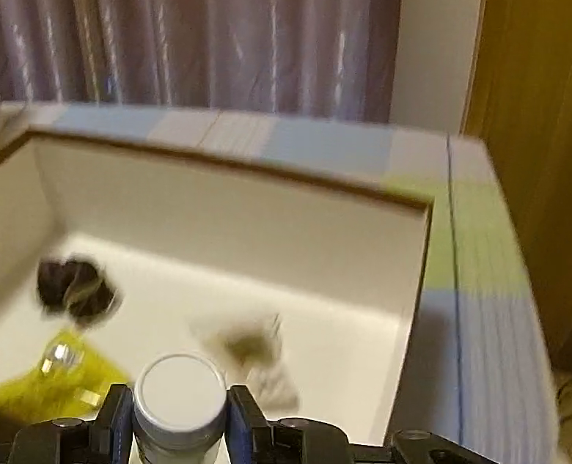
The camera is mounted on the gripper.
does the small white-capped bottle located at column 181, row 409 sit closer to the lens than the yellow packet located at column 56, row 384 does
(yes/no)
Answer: yes
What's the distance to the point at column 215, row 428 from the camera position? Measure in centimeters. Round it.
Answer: 11cm
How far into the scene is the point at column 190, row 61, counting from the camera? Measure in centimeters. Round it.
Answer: 154cm
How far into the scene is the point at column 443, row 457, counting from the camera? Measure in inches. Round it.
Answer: 3in
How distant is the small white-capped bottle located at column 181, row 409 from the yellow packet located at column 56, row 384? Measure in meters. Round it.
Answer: 0.28m
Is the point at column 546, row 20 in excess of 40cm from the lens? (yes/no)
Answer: yes
